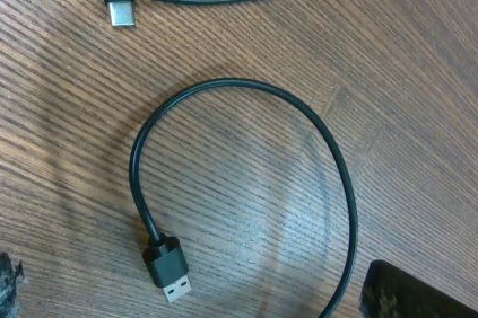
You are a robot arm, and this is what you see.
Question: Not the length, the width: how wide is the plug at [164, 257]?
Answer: 1.4 centimeters.

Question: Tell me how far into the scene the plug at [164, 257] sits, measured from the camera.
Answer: 14.1 centimeters.

